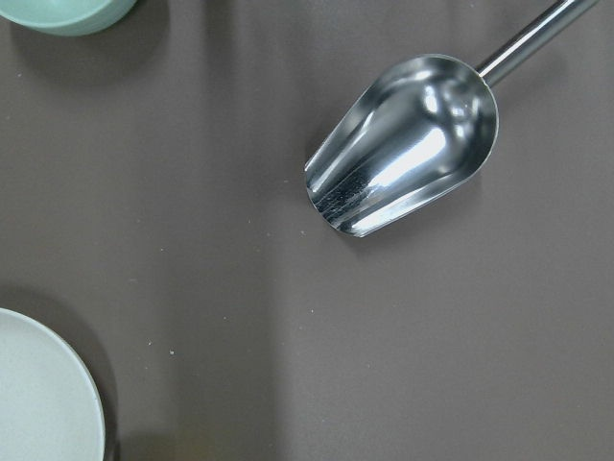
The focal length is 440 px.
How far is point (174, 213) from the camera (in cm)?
35.9
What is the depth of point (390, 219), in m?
0.33
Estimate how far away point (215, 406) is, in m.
0.35
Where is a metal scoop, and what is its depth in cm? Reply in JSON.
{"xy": [409, 144], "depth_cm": 33.0}
